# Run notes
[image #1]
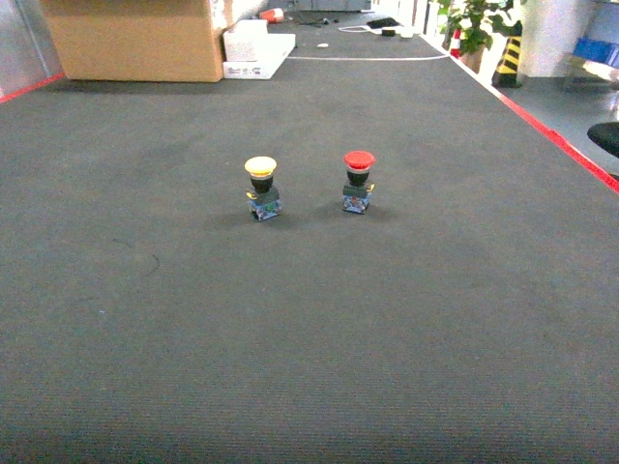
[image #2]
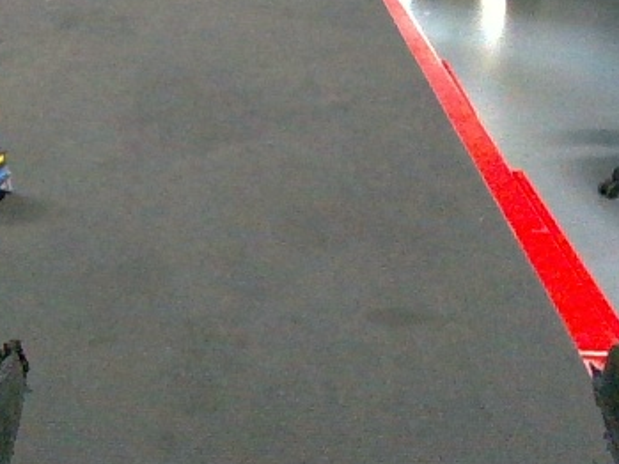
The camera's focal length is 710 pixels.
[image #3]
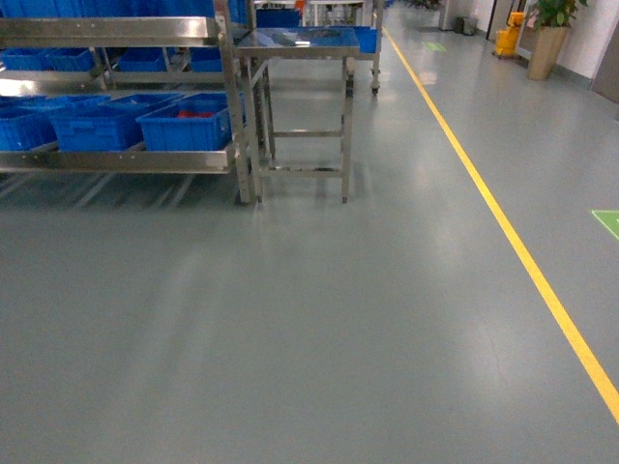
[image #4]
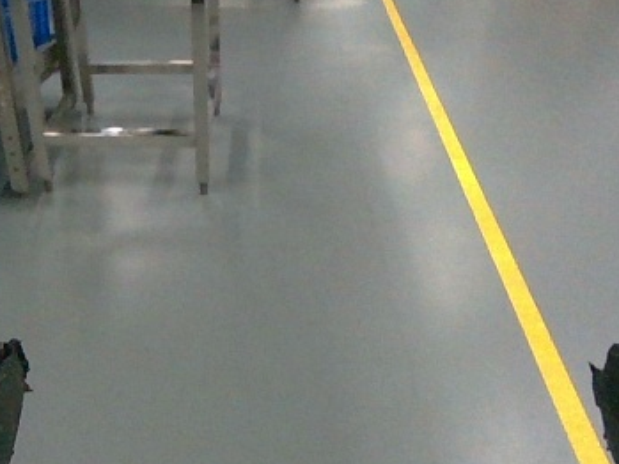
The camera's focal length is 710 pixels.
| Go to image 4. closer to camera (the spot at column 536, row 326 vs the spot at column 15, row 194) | spot at column 536, row 326 |
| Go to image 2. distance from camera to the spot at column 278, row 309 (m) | 0.449 |
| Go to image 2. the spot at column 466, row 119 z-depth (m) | 0.725 |
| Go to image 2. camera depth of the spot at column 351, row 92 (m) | 0.767 |
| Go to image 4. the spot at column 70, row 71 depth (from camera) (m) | 2.446 |
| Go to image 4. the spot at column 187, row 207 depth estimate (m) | 2.016 |
